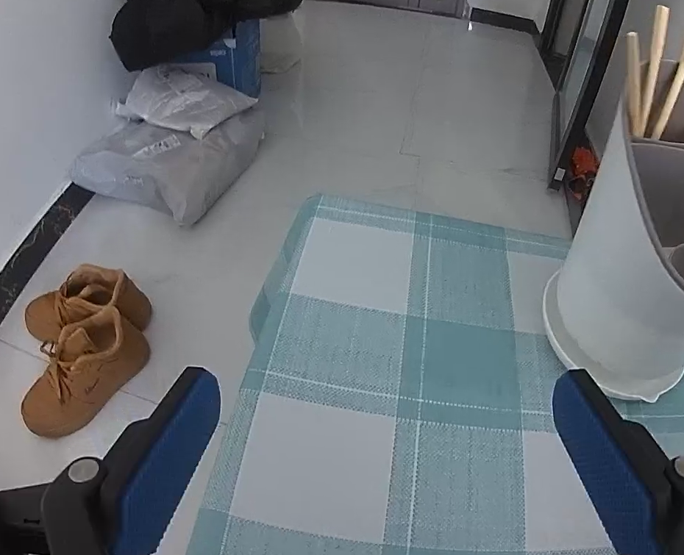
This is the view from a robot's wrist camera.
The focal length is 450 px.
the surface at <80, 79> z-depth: 84 centimeters
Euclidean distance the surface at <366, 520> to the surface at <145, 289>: 73 centimeters
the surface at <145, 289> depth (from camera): 81 centimeters
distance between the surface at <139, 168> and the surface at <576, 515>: 95 centimeters
